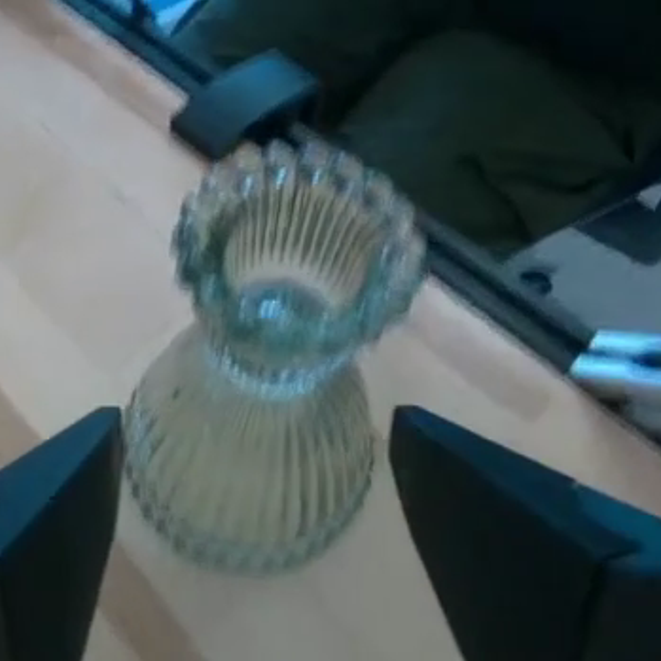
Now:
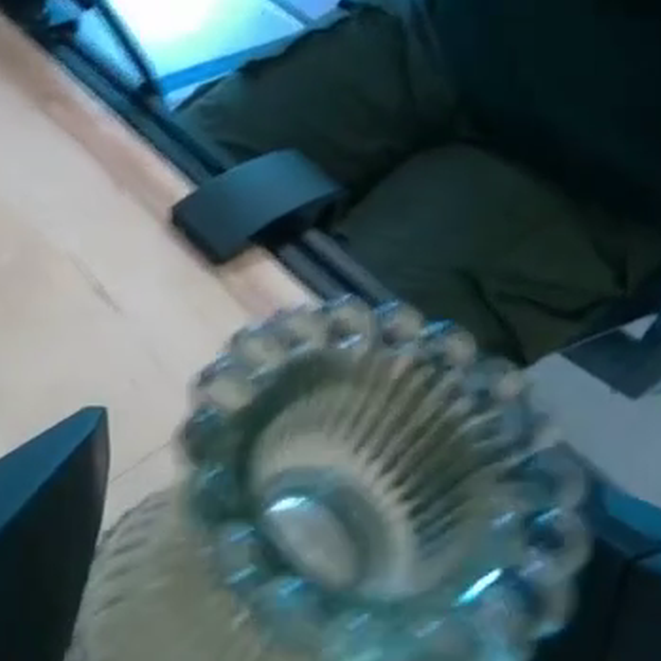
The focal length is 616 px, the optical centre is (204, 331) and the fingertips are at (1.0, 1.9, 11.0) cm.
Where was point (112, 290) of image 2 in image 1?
[129, 196]
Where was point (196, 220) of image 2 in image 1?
[190, 126]
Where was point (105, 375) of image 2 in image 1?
[131, 267]
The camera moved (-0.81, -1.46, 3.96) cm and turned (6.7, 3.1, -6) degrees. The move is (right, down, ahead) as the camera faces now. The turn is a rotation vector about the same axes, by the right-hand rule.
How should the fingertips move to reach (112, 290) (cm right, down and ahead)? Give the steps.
In image 1: (129, 196)
Lens distortion: small
With the camera's turn undone = (129, 196) rotated by (-6.7, -3.1, 6) degrees = (107, 260)
Shift in y = 260 - 290 = -30 px
Pixels from centre = 260 - 331 = -71 px
Depth = (focal length * move down - pixels from centre * move ahead) / shift = (616 * (-1.46) - (-71) * 3.96) / (-30) = (-899.36 - (-281.16)) / (-30) = -618.2 / (-30) = 20.6 cm
Right of the camera = (x - centre x) * depth / focal length = (112 - 204) * 20.6 / 616 = -3.1 cm
Down from the camera = (y - centre y) * depth / focal length = (290 - 331) * 20.6 / 616 = -1.4 cm
Offset = (right, down, depth) - fingertips = (-3.1, -1.4, 20.6) - (1.0, 1.9, 11.0) = (-4.1, -3.3, 9.6) cm
Between the fingers? no
